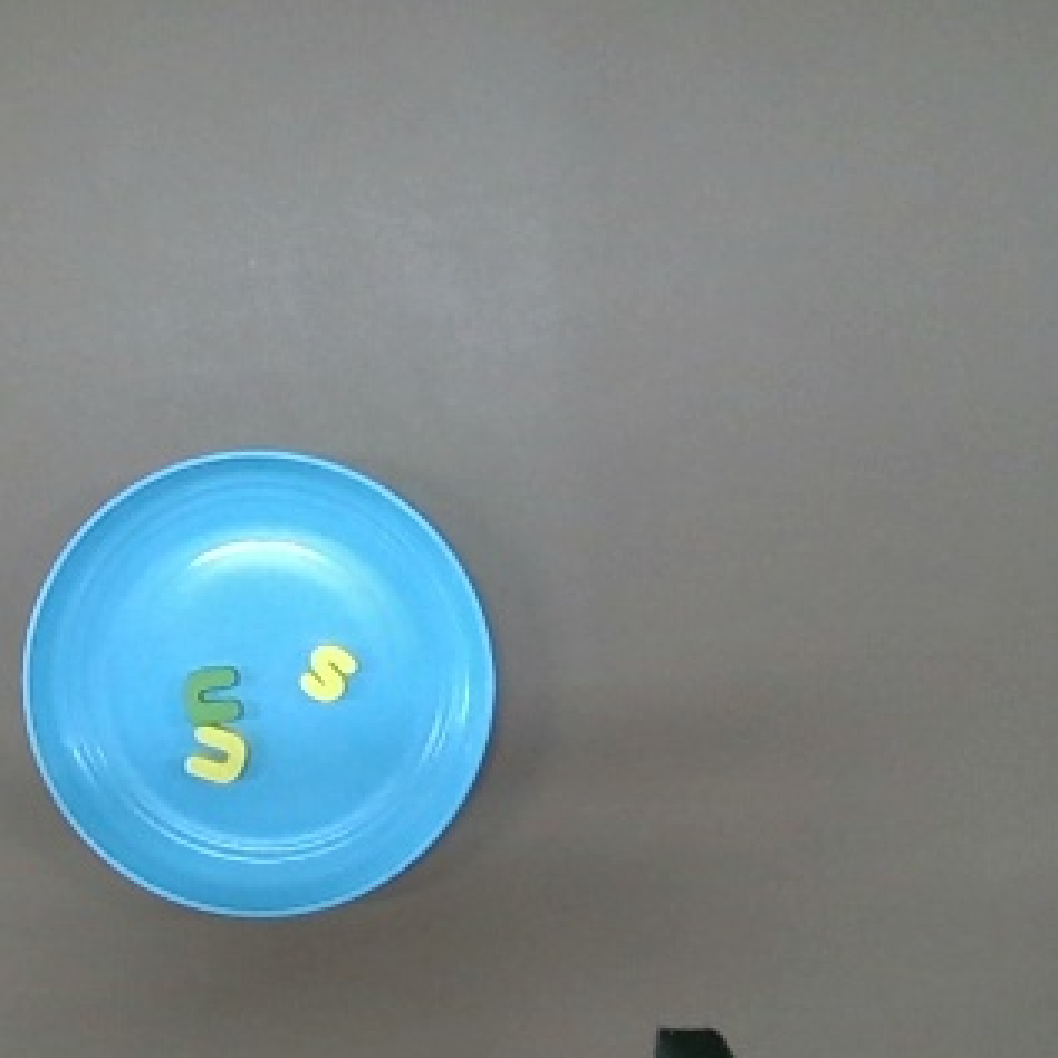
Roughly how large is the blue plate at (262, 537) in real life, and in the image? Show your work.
Real size ≈ 20.0 cm
Edge pixels: (21, 684), (497, 684)
Size in pixels = 497 - 21 = 476 px
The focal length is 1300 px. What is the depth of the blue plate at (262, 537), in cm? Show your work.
Depth = focal length × real size / size in pixels = 1300 × 20.0 / 476 = 54.6 cm
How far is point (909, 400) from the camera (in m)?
0.554
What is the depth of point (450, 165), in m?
0.552
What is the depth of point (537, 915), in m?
0.574
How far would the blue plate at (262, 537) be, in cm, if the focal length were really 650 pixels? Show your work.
Depth = focal length × real size / size in pixels = 650 × 20.0 / 476 = 27.3 cm
